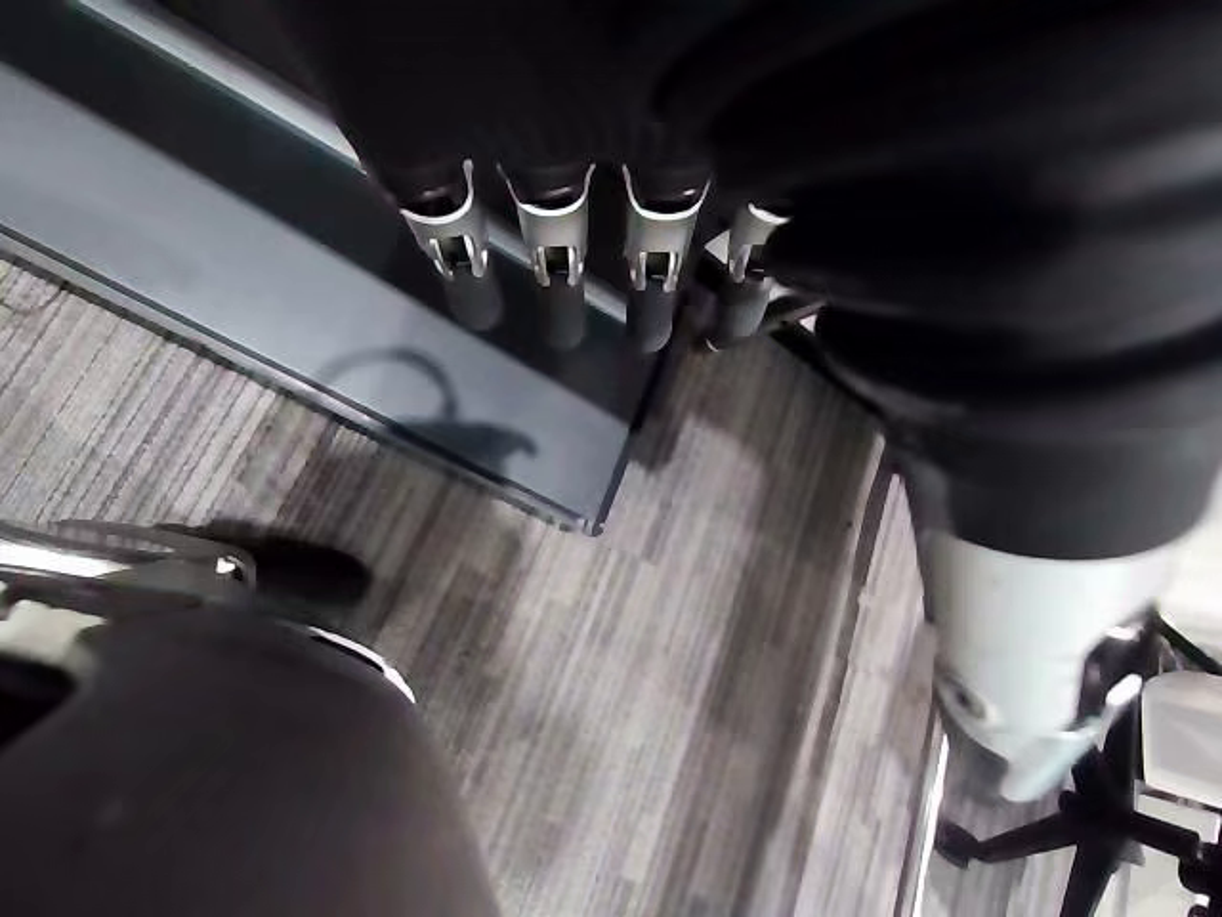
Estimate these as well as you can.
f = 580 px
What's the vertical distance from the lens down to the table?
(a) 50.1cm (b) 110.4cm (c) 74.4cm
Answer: a
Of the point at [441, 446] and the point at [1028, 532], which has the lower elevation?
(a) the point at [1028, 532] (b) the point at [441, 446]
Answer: b
